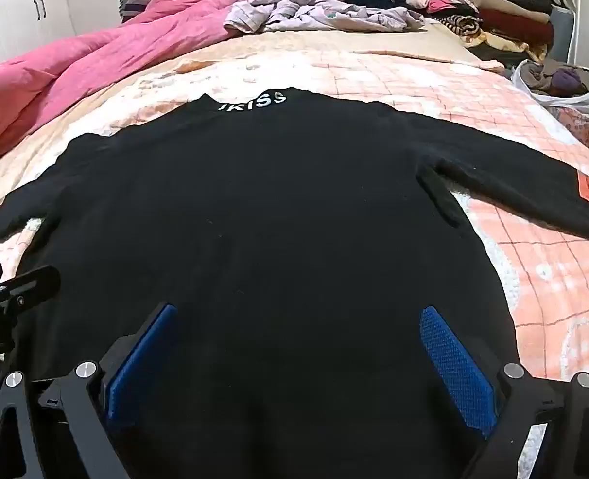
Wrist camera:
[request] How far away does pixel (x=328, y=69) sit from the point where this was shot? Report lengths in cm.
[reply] 49
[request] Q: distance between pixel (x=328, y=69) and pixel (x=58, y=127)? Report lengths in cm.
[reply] 68
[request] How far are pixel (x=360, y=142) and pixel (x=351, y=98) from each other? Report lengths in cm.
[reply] 14
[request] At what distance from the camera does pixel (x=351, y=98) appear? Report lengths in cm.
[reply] 39
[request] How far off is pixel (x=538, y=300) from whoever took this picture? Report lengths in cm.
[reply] 16
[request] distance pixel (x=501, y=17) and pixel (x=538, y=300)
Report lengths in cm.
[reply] 176
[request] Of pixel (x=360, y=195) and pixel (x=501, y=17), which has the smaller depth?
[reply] pixel (x=360, y=195)
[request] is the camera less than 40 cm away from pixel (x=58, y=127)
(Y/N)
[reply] N.
